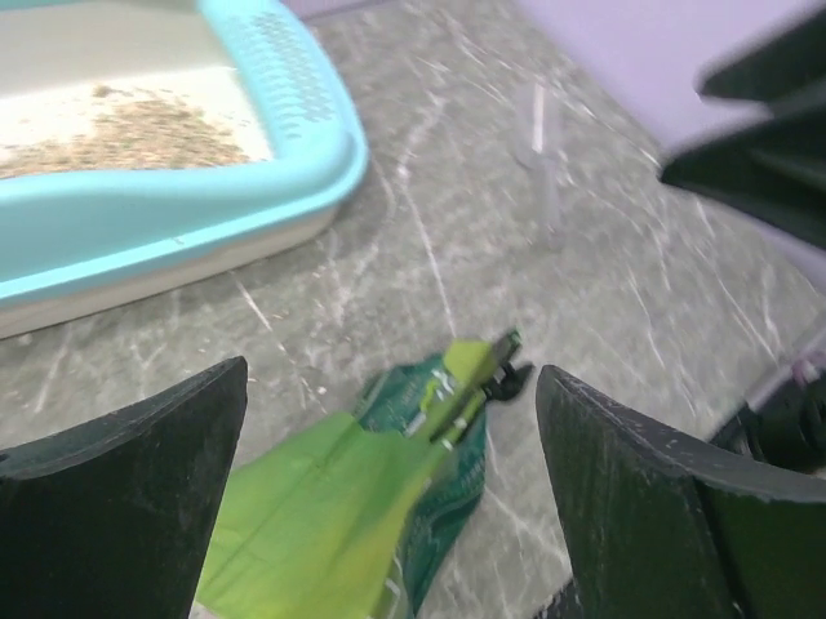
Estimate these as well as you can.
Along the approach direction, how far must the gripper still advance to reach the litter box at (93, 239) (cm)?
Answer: 18.7 centimeters ahead.
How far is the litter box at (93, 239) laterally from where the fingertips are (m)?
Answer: Should be 0.227 meters left.
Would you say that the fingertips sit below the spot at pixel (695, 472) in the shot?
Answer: No.
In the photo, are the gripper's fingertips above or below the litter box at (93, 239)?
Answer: The gripper's fingertips appear below the litter box at (93, 239) in the photo.
